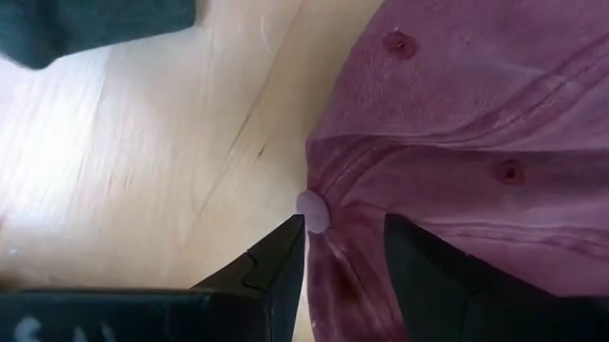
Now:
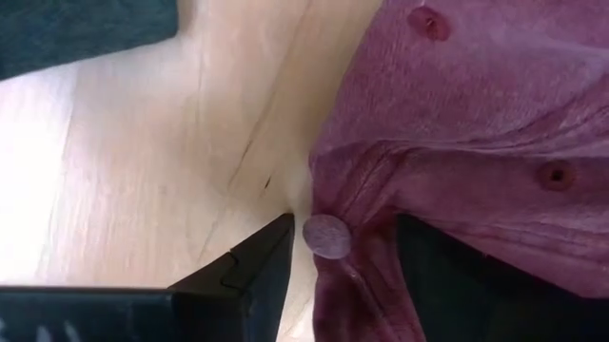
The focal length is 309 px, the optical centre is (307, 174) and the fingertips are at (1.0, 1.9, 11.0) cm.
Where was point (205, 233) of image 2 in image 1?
[206, 190]
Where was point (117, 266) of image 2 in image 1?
[132, 213]
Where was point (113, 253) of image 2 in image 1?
[129, 201]
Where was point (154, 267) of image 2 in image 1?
[163, 216]
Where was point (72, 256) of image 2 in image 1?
[95, 203]
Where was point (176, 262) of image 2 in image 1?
[181, 214]
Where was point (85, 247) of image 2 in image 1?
[106, 195]
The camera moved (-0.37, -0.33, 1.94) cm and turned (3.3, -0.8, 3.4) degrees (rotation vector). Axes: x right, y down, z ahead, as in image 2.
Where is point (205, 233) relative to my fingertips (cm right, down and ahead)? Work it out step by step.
Match in image 1: (206, 190)
Lens distortion: small
With the camera's turn undone = (206, 190) rotated by (-3.3, 0.8, -3.4) degrees = (212, 214)
Parallax in y = 214 − 233 = -19 px
Pixels from centre = 214 − 174 = 40 px
Depth = (focal length × move down − pixels from centre × move ahead) / parallax = (309 × (-0.33) − 40 × 1.94) / (-19) = (-101.97 − 77.6) / (-19) = -179.57 / (-19) = 9.5 cm
Right of the camera = (x − centre x) × depth / focal length = (205 − 307) × 9.5 / 309 = -3.1 cm
Down from the camera = (y − centre y) × depth / focal length = (233 − 174) × 9.5 / 309 = 1.8 cm
Offset = (right, down, depth) − fingertips = (-3.1, 1.8, 9.5) − (1.0, 1.9, 11.0) = (-4.1, -0.1, -1.5) cm
Between the fingers? maybe
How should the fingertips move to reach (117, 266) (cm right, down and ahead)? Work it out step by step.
Match in image 1: (132, 213)
Lens distortion: small
With the camera's turn undone = (132, 213) rotated by (-3.3, 0.8, -3.4) degrees = (139, 241)
Parallax in y = 241 − 266 = -25 px
Pixels from centre = 241 − 174 = 67 px
Depth = (focal length × move down − pixels from centre × move ahead) / parallax = (309 × (-0.33) − 67 × 1.94) / (-25) = (-101.97 − 129.98) / (-25) = -231.95 / (-25) = 9.3 cm
Right of the camera = (x − centre x) × depth / focal length = (117 − 307) × 9.3 / 309 = -5.7 cm
Down from the camera = (y − centre y) × depth / focal length = (266 − 174) × 9.3 / 309 = 2.8 cm
Offset = (right, down, depth) − fingertips = (-5.7, 2.8, 9.3) − (1.0, 1.9, 11.0) = (-6.7, 0.9, -1.7) cm
Between the fingers? no
